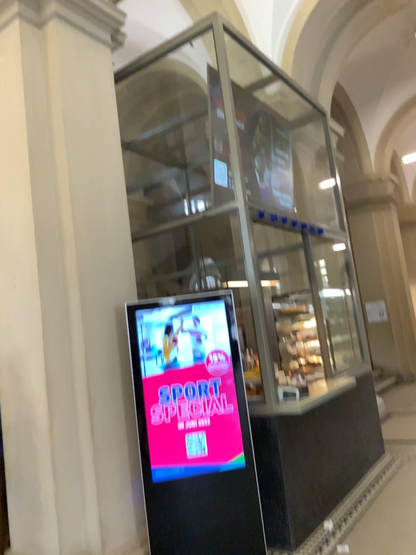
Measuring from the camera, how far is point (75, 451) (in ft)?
9.91

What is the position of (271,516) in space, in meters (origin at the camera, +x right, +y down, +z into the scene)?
(0.42, 1.62, 3.15)

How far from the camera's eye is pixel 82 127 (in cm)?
339

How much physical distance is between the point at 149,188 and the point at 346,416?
286 centimetres

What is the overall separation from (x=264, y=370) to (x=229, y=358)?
508 millimetres

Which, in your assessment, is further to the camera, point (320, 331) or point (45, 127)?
point (320, 331)

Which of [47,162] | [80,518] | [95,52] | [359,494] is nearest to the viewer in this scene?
[80,518]

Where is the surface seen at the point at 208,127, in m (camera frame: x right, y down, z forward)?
(-0.01, -1.37, 4.32)

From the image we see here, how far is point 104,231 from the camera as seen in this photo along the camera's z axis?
3387 mm

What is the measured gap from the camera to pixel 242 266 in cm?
352

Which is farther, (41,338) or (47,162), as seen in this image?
(47,162)

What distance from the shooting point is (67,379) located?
308cm

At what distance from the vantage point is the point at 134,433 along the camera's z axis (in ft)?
10.4

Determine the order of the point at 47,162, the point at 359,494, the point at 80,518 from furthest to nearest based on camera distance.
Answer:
the point at 359,494 → the point at 47,162 → the point at 80,518

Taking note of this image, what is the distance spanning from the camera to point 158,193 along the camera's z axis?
4.45 meters

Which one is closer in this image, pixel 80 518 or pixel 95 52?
pixel 80 518

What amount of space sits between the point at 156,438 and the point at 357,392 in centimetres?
251

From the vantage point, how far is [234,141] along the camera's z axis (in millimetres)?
3783

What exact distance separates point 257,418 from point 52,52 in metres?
3.00

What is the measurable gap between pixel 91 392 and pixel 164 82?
3.10 metres

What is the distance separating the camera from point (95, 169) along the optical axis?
11.2 feet

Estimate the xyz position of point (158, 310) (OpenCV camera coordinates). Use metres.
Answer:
(-0.35, 0.23, 3.19)

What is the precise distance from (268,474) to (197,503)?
0.53m
